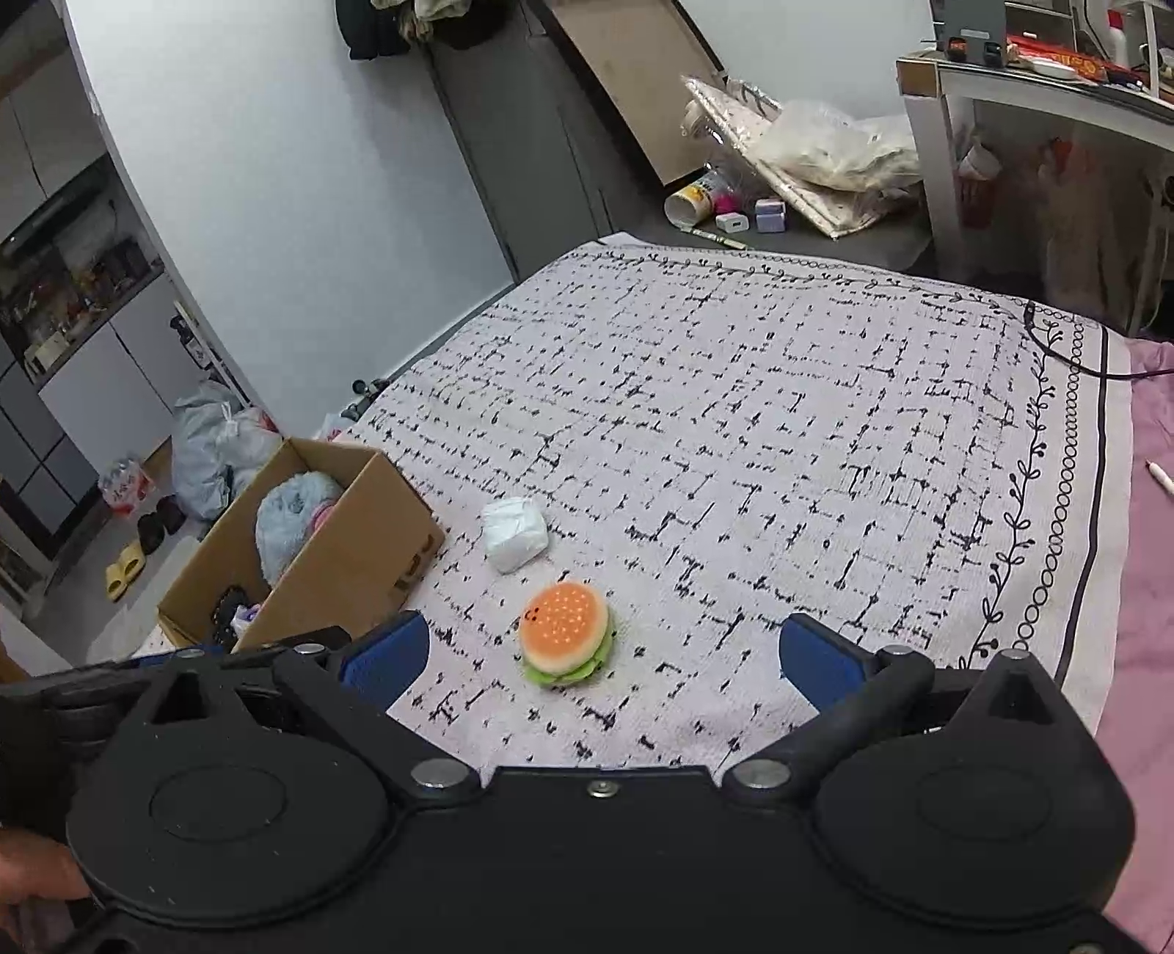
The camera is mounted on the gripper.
After a horizontal flip of this frame, like a selfie preview, where would the cardboard box at column 353, row 540 appear: left or right?
=> Right
If this photo were rotated 90 degrees clockwise, would the cardboard box at column 353, row 540 end up nearer the bottom or top?
=> Top
